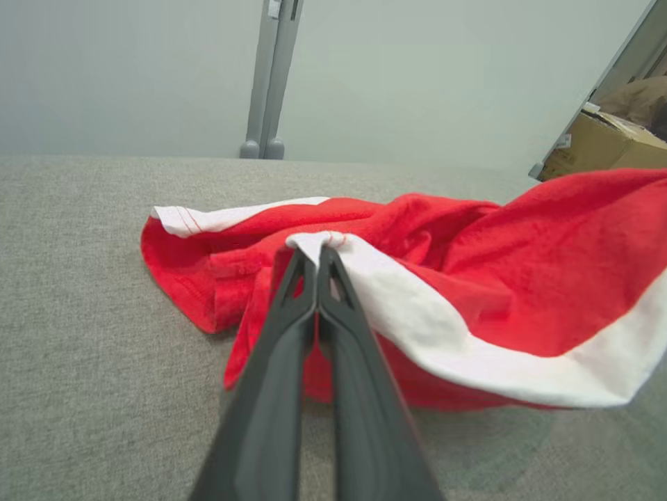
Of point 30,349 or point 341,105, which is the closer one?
point 30,349

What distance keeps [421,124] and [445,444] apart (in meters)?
0.768

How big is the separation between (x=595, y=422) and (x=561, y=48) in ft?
3.053

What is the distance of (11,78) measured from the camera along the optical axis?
0.386 metres

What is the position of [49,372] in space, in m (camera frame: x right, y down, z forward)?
(-0.127, 0.055, 0.140)

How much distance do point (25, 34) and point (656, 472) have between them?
723mm

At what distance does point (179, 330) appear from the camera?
175mm

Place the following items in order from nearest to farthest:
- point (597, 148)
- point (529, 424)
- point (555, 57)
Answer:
1. point (529, 424)
2. point (555, 57)
3. point (597, 148)

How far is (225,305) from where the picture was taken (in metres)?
0.167

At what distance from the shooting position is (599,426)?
222mm

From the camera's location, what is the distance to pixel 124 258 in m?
0.200

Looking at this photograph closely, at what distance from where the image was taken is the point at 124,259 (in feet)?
0.652

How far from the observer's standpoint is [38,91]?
1.356 feet

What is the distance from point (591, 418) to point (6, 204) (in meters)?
0.405

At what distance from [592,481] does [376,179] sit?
0.301 m

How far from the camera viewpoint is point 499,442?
7.48 inches

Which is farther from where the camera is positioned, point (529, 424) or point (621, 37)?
point (621, 37)

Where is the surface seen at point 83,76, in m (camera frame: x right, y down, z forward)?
(-0.351, -0.245, 0.433)

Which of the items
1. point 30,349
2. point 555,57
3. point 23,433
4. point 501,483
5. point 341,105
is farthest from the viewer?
point 555,57

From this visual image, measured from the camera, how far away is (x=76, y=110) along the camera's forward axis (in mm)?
456

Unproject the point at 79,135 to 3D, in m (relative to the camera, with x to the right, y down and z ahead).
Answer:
(-0.391, -0.177, 0.480)

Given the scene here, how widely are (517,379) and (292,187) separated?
0.812 feet
